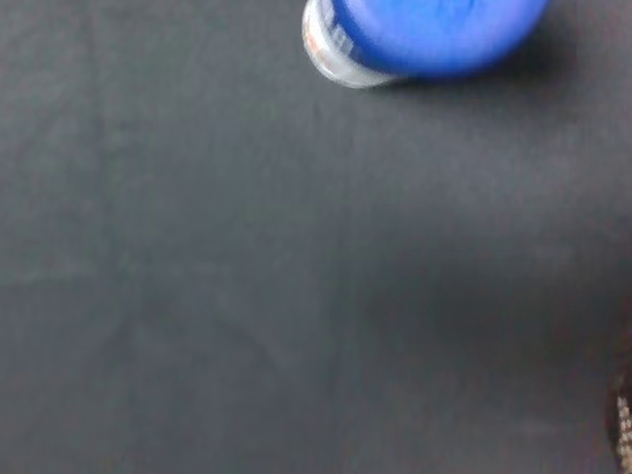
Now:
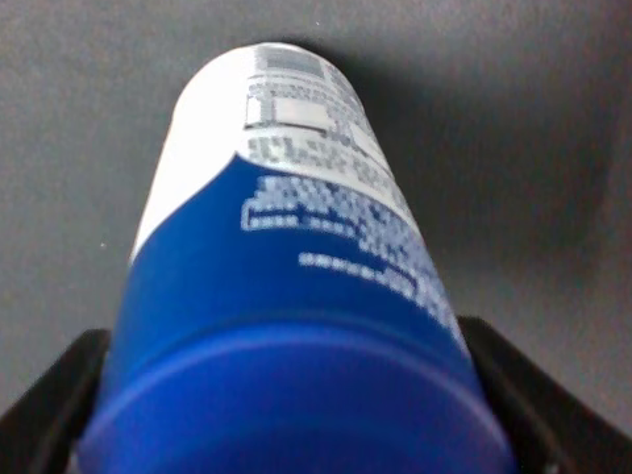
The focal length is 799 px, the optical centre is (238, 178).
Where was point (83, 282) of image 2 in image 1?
[232, 131]
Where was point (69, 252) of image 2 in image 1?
[224, 108]
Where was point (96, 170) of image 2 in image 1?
[245, 51]
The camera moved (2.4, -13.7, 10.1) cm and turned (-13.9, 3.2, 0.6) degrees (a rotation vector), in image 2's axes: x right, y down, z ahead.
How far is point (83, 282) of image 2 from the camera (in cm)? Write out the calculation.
In image 1: (232, 131)
Lens distortion: small
Without the rotation = (232, 131) rotated by (13.9, -3.2, -0.6) degrees = (184, -70)
Shift in y = -70 - 282 = -352 px
Pixels from centre = -70 - 178 = -248 px
Depth = (focal length · move down - pixels from centre · move ahead) / shift = (799 · (-13.7) - (-248) · 10.1) / (-352) = (-10946.3 - (-2504.8)) / (-352) = -8441.5 / (-352) = 24.0 cm
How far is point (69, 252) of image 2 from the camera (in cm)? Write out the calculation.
In image 1: (224, 108)
Lens distortion: small
Without the rotation = (224, 108) rotated by (13.9, -3.2, -0.6) degrees = (175, -96)
Shift in y = -96 - 252 = -348 px
Pixels from centre = -96 - 178 = -274 px
Depth = (focal length · move down - pixels from centre · move ahead) / shift = (799 · (-13.7) - (-274) · 10.1) / (-348) = (-10946.3 - (-2767.4)) / (-348) = -8178.9 / (-348) = 23.5 cm
